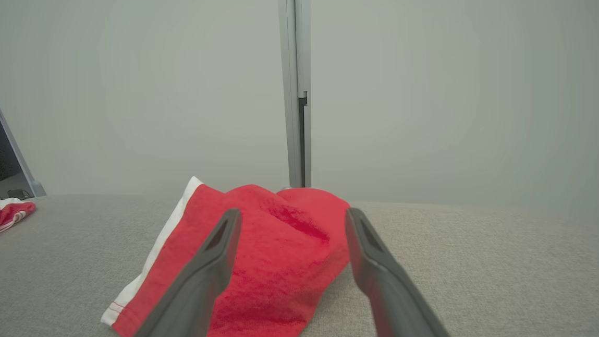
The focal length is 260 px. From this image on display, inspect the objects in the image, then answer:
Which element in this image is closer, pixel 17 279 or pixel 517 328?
pixel 517 328

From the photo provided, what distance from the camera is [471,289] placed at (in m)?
0.223

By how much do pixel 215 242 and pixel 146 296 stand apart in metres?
0.152

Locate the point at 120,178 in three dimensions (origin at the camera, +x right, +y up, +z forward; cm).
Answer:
(-59.2, -3.1, 82.4)

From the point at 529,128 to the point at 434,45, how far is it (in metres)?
0.293

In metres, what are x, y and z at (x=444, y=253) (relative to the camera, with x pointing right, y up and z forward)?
(0.155, -0.091, 0.272)

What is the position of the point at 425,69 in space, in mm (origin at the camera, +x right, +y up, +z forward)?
(276, 216, 594)

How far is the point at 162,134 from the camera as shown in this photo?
744mm

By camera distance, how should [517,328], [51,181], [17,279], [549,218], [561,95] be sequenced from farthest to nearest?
[51,181]
[561,95]
[549,218]
[17,279]
[517,328]

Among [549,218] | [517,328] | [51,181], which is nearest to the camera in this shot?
[517,328]

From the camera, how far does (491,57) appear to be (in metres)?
0.564

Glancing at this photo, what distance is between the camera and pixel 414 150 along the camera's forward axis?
25.97 inches

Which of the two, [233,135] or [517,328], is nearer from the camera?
[517,328]

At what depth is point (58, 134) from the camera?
0.794 metres

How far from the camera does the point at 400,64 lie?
1.963 feet

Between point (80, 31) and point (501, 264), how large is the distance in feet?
3.261

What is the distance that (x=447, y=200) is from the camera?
0.689m

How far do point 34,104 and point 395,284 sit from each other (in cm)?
112.9

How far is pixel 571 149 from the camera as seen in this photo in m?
0.596

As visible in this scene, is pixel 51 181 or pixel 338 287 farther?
pixel 51 181

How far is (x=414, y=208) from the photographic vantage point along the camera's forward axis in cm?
38.5

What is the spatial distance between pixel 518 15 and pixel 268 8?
508 millimetres

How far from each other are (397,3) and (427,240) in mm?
499
